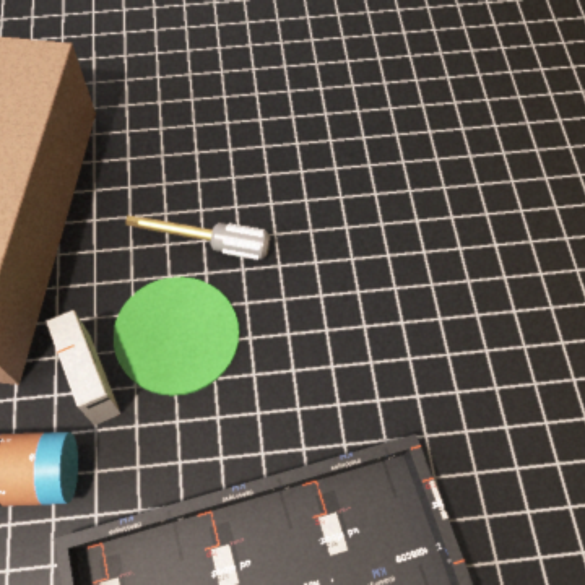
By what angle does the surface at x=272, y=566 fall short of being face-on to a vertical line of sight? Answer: 0 degrees
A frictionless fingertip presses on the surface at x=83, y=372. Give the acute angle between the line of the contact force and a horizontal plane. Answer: 90 degrees
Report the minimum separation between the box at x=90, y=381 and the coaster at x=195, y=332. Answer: 0.5 inches
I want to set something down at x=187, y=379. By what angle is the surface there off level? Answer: 0 degrees
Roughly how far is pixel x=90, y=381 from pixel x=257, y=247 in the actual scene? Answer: 6.0 inches
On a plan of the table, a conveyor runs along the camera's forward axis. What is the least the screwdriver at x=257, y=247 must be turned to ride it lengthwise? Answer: 84 degrees
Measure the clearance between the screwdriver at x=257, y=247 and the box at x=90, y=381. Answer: 3.4 inches
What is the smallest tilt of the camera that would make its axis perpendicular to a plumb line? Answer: 65 degrees
